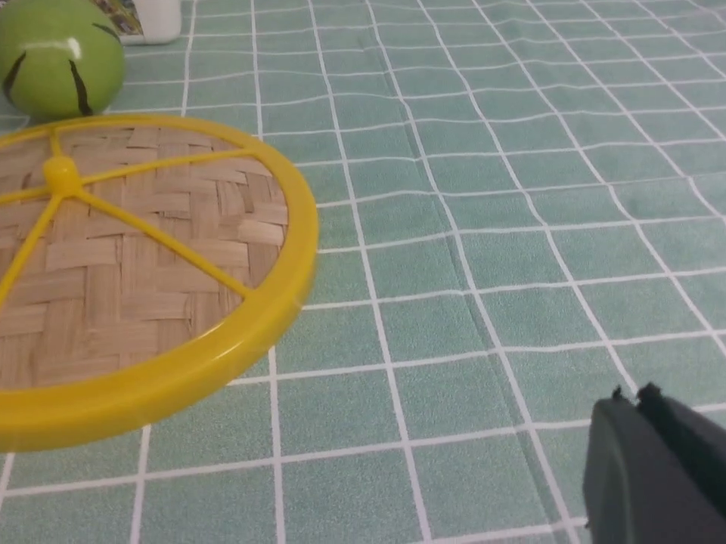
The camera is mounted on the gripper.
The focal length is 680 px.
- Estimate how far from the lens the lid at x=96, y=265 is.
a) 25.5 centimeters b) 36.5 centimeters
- a
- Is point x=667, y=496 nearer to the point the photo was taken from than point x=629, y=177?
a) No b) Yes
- b
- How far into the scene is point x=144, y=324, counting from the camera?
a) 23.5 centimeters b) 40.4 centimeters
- a
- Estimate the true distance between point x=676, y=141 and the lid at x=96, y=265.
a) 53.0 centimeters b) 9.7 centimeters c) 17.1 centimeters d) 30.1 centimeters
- d
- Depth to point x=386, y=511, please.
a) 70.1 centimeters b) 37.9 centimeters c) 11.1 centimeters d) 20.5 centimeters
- d
